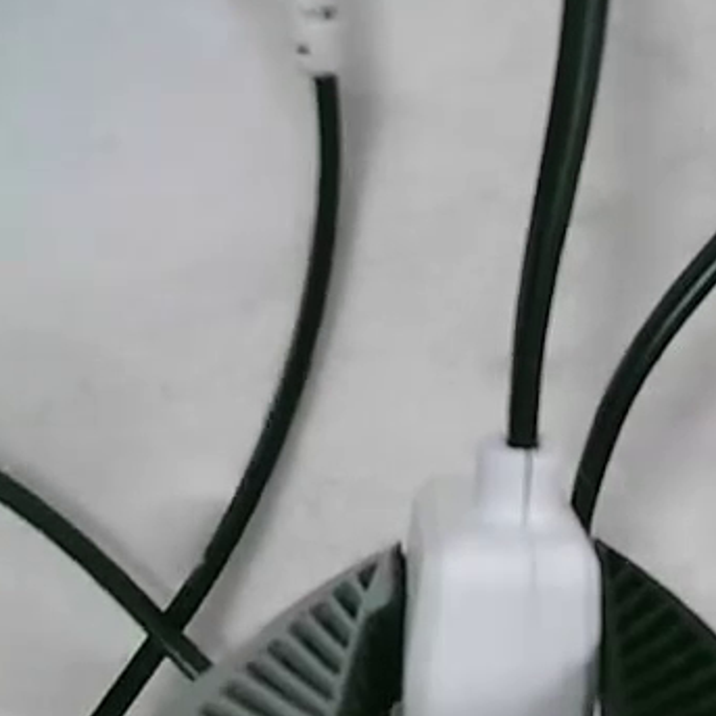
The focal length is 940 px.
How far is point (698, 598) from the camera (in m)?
0.150
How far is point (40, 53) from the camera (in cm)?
13.2
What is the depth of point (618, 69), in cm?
12.2
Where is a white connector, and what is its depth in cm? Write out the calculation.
Pixel: (502, 558)
Endpoints: (405, 685), (593, 691)
Size in pixels = √((593 - 405)² + (691 - 685)²) = 188 px
True size ≈ 2.1 cm
Depth = focal length × true size / size in pixels = 940 × 2.1 / 188 = 10.5 cm
